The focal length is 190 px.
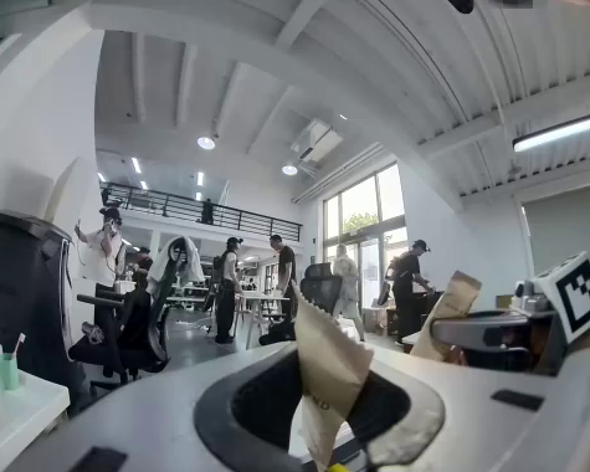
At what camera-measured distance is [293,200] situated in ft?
23.183

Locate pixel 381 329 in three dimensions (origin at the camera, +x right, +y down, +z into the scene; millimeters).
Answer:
(1752, 1915, 3291)

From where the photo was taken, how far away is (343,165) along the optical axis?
5.168 meters

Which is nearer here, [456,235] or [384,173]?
[456,235]

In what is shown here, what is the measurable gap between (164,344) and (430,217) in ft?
14.539

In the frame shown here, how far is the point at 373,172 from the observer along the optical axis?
510.9cm

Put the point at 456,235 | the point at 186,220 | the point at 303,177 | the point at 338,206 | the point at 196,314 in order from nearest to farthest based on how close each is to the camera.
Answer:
the point at 456,235 < the point at 196,314 < the point at 186,220 < the point at 338,206 < the point at 303,177

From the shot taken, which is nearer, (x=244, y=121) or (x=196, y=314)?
(x=196, y=314)

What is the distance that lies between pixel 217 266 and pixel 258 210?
410.3 cm

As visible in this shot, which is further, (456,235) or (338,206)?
(338,206)

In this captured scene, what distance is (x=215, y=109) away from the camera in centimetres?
506.2

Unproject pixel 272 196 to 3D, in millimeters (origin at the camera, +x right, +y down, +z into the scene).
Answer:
(-841, -1464, 6938)

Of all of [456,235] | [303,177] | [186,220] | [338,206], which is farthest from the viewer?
[303,177]

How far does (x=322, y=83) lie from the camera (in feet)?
3.882

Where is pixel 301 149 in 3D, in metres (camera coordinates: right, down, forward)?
(0.148, -2.433, 5.028)

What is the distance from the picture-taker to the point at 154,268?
0.970 metres

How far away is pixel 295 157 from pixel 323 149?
4.134ft

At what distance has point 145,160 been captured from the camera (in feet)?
16.949

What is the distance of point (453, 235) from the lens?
283.9cm

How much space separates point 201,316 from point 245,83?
19.891 ft

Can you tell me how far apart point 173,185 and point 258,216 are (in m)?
3.370

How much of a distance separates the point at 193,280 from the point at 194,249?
0.685 feet

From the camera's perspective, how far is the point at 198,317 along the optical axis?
4084 millimetres
